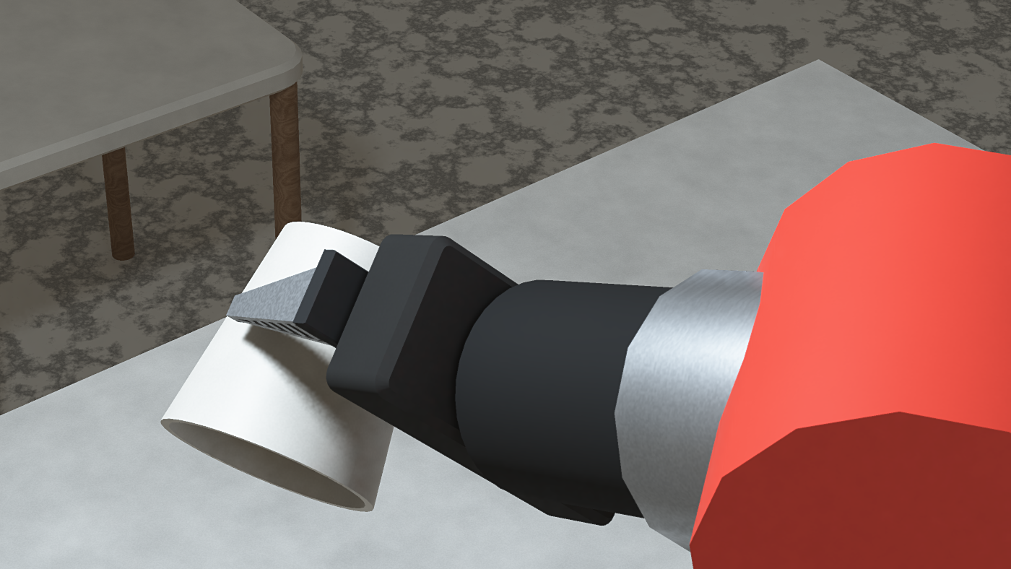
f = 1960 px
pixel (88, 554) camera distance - 106.2 cm
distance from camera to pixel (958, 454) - 40.8 cm
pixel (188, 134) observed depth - 266.1 cm
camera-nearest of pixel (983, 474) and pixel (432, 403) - Pixel (983, 474)
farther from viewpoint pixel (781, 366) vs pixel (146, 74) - Pixel (146, 74)
